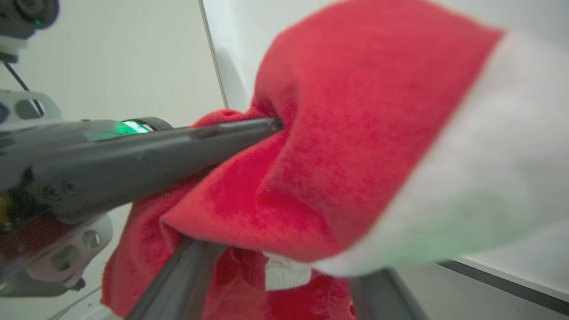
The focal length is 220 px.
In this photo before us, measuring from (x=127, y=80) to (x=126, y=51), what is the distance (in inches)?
2.45

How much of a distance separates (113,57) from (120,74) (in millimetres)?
34

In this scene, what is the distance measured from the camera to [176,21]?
534mm

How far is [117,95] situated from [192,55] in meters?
0.227

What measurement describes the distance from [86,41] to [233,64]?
0.415 meters

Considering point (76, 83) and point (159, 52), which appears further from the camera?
point (159, 52)

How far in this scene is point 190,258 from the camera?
66mm

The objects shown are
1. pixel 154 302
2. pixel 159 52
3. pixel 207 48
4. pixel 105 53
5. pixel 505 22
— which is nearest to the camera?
pixel 154 302

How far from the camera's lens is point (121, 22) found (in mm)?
453

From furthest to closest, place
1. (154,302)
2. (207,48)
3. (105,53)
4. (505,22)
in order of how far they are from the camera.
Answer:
(207,48) > (105,53) > (505,22) > (154,302)

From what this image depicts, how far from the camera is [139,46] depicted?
1.610 feet

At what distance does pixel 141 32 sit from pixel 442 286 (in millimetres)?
1021

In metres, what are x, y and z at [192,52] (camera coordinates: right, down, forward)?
(-0.248, -0.341, 0.582)

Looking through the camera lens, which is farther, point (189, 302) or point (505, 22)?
point (505, 22)

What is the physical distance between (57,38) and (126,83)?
5.21 inches

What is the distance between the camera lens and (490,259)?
1.795 ft

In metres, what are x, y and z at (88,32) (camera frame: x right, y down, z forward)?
(-0.390, -0.289, 0.407)

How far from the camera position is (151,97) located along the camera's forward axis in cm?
52.7

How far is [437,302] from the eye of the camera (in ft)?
1.838

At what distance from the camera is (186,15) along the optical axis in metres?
0.547

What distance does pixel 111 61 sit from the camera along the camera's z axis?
44.8cm

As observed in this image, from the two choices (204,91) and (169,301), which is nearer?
(169,301)

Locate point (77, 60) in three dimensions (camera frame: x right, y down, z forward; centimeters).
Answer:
(-40.2, -22.7, 39.9)
